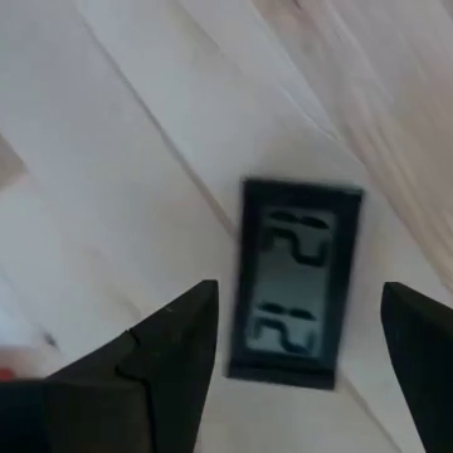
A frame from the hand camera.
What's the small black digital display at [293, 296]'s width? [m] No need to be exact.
~0.03 m
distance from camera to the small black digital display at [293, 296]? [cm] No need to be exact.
~12 cm
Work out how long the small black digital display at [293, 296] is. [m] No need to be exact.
~0.06 m
